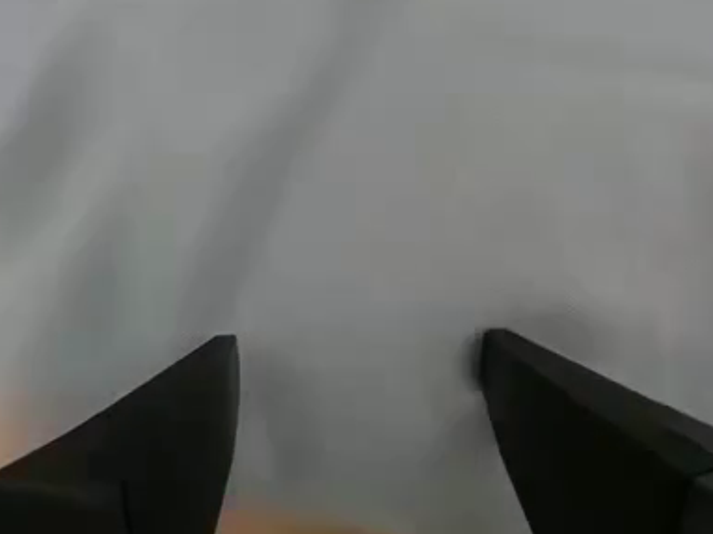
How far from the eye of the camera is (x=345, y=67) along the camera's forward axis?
116 mm

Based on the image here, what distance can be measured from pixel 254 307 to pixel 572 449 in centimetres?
5.9

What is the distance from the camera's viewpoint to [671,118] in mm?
113

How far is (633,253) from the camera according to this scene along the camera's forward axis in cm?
11.1

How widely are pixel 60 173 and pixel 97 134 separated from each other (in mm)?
11

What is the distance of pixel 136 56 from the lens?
118mm

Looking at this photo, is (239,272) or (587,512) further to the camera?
(239,272)

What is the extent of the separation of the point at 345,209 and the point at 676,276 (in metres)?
0.059

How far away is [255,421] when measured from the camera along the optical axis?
11.0 centimetres

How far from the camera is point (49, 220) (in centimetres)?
11.5

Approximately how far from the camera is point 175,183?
4.53 inches

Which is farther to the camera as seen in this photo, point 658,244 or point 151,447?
point 658,244

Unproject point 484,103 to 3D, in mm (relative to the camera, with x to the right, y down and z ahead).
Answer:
(24, -31, 114)

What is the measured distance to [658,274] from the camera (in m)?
0.110

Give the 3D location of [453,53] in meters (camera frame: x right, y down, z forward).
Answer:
(0.018, -0.041, 0.116)

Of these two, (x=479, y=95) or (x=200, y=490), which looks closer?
(x=200, y=490)

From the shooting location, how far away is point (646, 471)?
0.215 feet

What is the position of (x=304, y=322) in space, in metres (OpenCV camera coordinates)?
(-0.010, 0.010, 0.111)

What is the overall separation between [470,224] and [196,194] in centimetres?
5.2

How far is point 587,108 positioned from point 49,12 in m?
0.110

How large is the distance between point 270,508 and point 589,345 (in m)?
0.063
